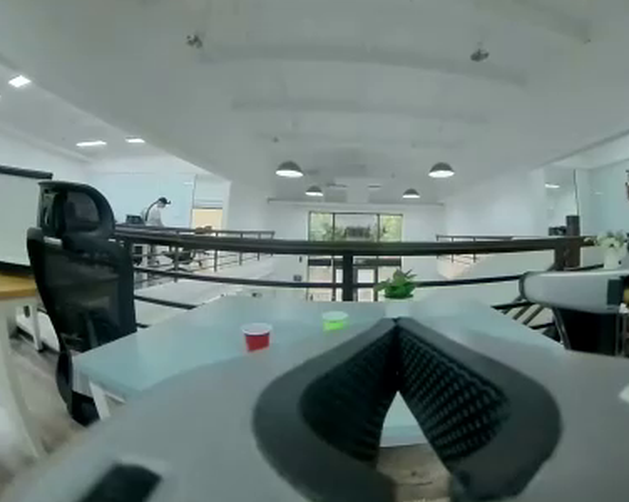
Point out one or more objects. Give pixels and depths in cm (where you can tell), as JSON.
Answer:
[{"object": "red cup", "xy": [256, 337], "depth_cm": 64.4}, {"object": "office chair", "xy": [82, 285]}]

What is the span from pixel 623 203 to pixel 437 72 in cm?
419.2

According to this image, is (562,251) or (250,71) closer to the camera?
(562,251)

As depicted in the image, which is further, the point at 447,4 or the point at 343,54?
the point at 343,54

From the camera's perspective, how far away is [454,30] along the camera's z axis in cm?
206.5

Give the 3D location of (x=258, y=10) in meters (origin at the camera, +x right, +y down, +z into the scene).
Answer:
(-0.904, -2.818, 2.339)

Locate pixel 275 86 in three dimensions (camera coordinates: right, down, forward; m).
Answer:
(-0.846, -2.847, 4.009)

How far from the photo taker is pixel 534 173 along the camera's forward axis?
3224 mm

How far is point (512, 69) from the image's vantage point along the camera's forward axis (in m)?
2.39

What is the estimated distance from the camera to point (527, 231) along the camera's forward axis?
344.0cm

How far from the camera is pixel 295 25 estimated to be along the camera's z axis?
2.57 m

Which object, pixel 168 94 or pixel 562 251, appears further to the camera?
pixel 168 94

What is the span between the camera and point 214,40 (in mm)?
2935

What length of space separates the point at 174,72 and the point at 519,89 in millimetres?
5555

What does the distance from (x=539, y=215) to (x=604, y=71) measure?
2.63m

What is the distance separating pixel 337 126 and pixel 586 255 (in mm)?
5303

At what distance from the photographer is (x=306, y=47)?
2.98m

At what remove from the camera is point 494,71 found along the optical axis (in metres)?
2.55
